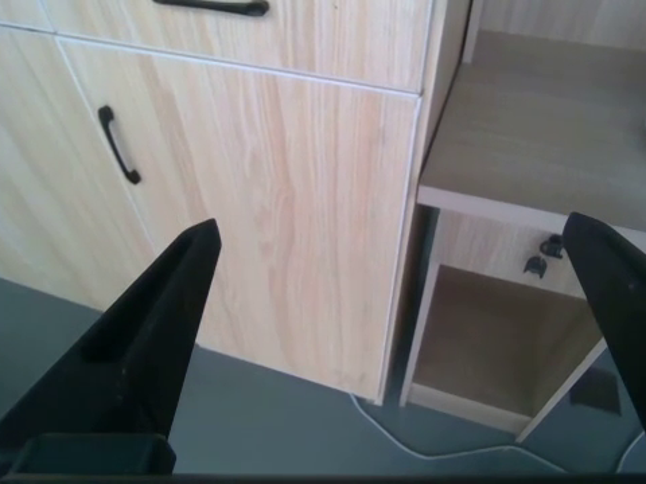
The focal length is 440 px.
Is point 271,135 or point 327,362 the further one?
point 327,362

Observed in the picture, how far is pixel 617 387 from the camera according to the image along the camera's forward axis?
1.00 metres

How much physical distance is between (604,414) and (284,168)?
0.95 metres

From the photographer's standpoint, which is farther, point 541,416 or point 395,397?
point 395,397

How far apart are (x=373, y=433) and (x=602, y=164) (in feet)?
2.39

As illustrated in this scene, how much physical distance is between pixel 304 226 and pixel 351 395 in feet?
1.84

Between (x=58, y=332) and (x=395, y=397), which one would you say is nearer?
(x=395, y=397)

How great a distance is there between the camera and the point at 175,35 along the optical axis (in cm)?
47.3

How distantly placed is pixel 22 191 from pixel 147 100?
42.4cm

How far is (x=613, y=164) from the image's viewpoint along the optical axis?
0.52 meters

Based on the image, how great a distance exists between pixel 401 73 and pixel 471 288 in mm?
762

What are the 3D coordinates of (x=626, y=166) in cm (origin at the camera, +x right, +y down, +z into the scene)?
(37.2, -9.3, 51.4)

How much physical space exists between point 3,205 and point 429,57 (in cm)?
85.8

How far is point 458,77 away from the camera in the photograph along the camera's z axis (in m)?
0.65

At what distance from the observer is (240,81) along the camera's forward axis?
0.48 m

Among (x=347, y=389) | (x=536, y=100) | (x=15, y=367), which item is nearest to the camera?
(x=536, y=100)

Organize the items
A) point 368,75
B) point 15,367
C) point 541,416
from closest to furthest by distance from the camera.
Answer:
point 368,75 → point 541,416 → point 15,367

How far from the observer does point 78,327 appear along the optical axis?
1.20 metres

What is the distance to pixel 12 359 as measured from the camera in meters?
1.16

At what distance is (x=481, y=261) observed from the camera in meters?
0.57

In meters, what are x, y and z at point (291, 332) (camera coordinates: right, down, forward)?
(-0.058, 0.174, 0.837)

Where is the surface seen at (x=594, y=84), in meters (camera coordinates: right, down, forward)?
(0.406, -0.236, 0.632)

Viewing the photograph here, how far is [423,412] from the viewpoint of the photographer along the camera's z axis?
0.99 m
